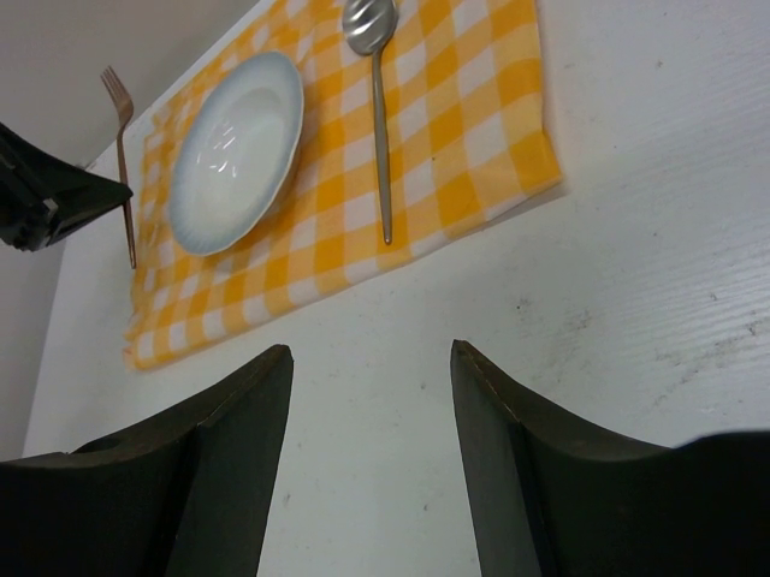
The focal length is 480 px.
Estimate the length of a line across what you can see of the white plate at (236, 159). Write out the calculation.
Actual size ≈ 17.5 cm
Opposite edges: (187, 251), (291, 60)
Size in the image = sqrt((291 - 187)^2 + (251 - 60)^2) = 217 px
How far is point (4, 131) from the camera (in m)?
0.38
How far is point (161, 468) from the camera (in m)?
0.07
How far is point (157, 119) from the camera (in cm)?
60.5
